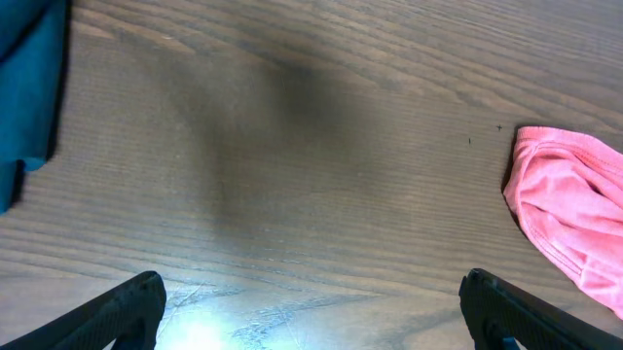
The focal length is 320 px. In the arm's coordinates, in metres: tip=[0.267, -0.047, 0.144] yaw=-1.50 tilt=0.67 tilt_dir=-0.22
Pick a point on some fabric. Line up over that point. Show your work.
Fabric: at (563, 191)
Going straight down, the gripper lands at: (266, 254)
Gap right in the image ≈ 0.279 m
Gap up in the image ≈ 0.058 m
Image right, in the arm's axes = (cos(yaw), sin(yaw)) = (cos(-1.50), sin(-1.50)) = (0.071, -0.997)
Image up, in the arm's axes = (-sin(yaw), cos(yaw)) = (0.997, 0.071)
Move = gap right · image right + gap up · image up = 0.279 · (0.071, -0.997) + 0.058 · (0.997, 0.071) = (0.078, -0.274) m
New position = tip + move = (0.267, -0.047) + (0.078, -0.274) = (0.345, -0.321) m
Length of the move = √(0.078² + (-0.274)²) = 0.285 m
Already lined up (within 0.02 m)? 0.285 ≥ 0.02, so no
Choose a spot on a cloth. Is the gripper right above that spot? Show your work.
Cloth: at (33, 17)
Going straight down, the gripper lands at: (266, 254)
Gap right in the image ≈ -0.162 m
Gap up in the image ≈ 0.156 m
Image right, in the arm's axes = (cos(yaw), sin(yaw)) = (cos(-1.50), sin(-1.50)) = (0.071, -0.997)
Image up, in the arm's axes = (-sin(yaw), cos(yaw)) = (0.997, 0.071)
Move = gap right · image right + gap up · image up = -0.162 · (0.071, -0.997) + 0.156 · (0.997, 0.071) = (0.144, 0.173) m
New position = tip + move = (0.267, -0.047) + (0.144, 0.173) = (0.411, 0.126) m
Length of the move = √(0.144² + 0.173²) = 0.225 m
Lined up (within 0.02 m)? 0.225 ≥ 0.02, so no
